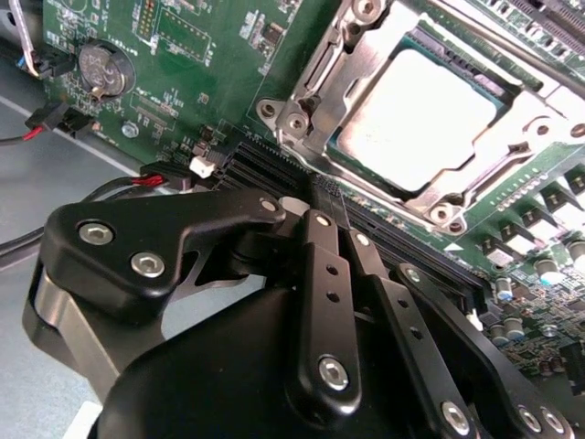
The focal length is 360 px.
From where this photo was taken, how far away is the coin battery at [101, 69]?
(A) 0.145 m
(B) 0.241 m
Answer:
A
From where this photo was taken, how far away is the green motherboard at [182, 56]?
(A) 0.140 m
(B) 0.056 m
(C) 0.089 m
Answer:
A
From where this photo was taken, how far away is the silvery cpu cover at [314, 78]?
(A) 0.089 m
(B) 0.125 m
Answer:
B
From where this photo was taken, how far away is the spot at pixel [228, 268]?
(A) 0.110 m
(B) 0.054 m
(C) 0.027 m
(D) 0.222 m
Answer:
A
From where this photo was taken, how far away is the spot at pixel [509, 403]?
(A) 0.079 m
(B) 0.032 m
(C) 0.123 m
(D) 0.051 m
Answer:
A
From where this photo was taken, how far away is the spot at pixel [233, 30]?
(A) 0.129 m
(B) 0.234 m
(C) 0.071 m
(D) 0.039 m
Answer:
A
